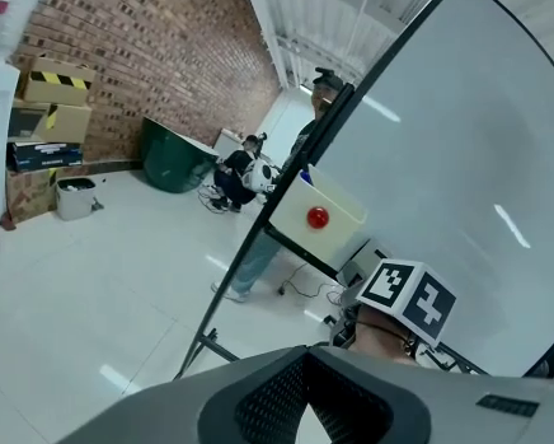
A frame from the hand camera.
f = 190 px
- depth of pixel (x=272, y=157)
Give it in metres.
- I'd estimate 5.01 metres.
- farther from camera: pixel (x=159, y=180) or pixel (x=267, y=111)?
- It would be pixel (x=267, y=111).
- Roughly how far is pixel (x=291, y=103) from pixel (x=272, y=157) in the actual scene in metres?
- Approximately 1.48 metres.
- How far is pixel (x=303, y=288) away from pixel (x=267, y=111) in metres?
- Around 4.56 metres.
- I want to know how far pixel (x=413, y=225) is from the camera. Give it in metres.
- Approximately 0.32 metres.
